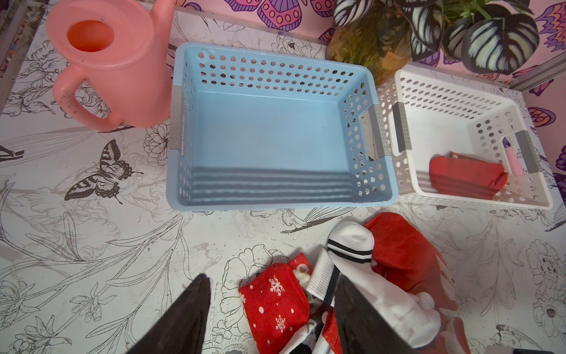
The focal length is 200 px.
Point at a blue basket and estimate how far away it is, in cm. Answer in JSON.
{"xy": [269, 135], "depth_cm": 34.4}
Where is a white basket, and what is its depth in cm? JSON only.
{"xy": [444, 91], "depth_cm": 38.0}
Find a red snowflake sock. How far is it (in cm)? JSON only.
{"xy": [276, 303], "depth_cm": 25.6}
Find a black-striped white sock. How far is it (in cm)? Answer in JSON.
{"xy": [352, 245], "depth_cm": 30.8}
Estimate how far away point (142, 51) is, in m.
0.210
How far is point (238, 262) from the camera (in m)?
0.283
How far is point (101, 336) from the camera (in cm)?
23.0
